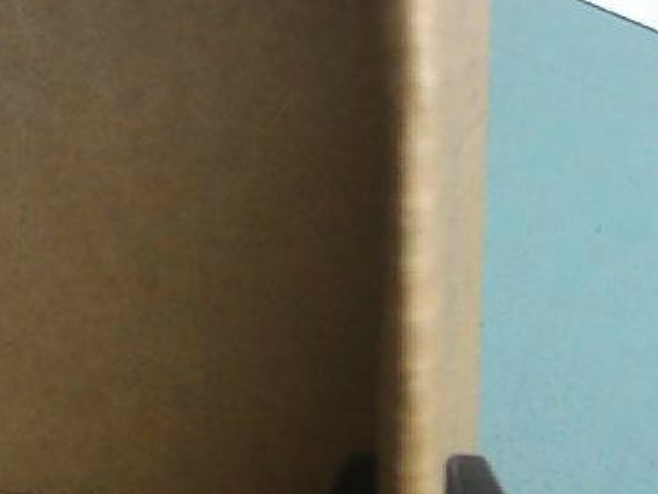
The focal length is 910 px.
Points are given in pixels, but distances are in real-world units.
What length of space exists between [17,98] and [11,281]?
33 millimetres

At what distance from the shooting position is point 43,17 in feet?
0.533

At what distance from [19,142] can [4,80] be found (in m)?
0.011

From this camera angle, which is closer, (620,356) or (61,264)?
(61,264)

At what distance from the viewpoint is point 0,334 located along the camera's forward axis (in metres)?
0.175

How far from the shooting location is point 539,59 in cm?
51.0

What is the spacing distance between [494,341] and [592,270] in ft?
0.227

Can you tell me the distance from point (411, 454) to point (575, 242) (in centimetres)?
40.7

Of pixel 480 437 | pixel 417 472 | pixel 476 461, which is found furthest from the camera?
pixel 480 437

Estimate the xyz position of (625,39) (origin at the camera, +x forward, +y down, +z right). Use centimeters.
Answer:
(52.4, -12.1, 17.3)

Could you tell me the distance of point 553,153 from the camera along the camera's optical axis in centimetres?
49.0

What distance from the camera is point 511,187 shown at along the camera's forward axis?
1.571ft

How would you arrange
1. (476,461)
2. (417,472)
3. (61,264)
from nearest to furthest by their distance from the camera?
(417,472), (476,461), (61,264)

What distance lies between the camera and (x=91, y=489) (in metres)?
0.181

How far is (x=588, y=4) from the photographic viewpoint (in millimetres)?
529

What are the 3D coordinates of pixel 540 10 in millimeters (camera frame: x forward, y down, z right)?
(522, -136, 122)

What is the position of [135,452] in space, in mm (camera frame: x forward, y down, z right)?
(177, 39, -37)

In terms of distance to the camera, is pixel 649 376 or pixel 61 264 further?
pixel 649 376

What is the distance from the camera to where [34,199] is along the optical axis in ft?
0.556

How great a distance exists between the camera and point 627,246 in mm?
475

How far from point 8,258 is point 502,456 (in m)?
0.306

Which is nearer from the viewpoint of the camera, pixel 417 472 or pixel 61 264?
pixel 417 472

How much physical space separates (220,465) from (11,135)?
2.79 inches
